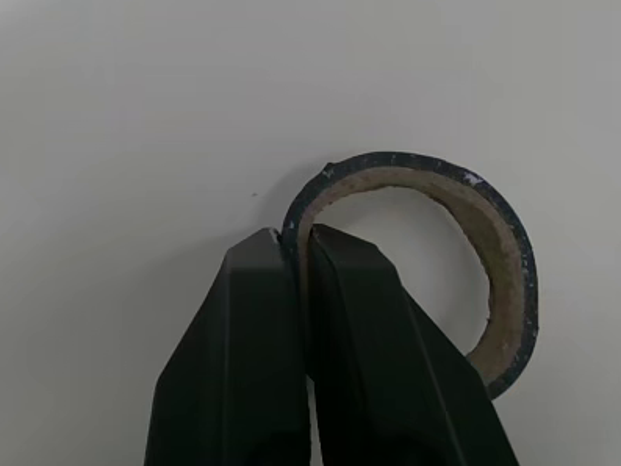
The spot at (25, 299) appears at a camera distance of 9.9 centimeters.
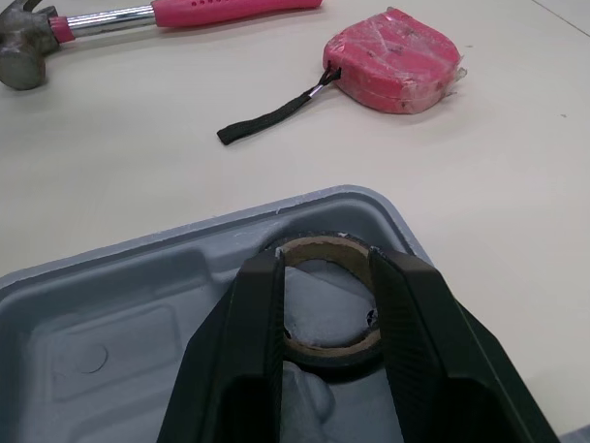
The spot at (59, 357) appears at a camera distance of 10.7 centimeters.
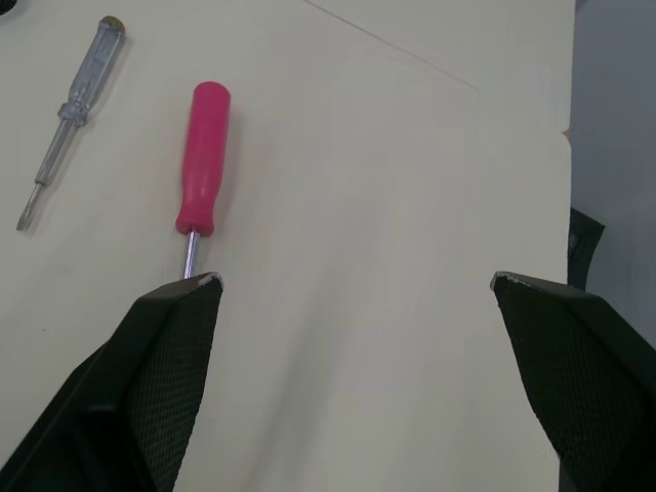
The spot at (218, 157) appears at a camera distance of 21.0 centimeters.
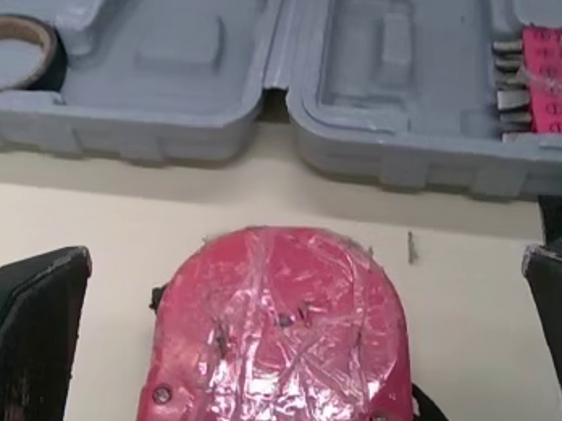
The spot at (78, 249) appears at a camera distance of 10.0 centimeters.
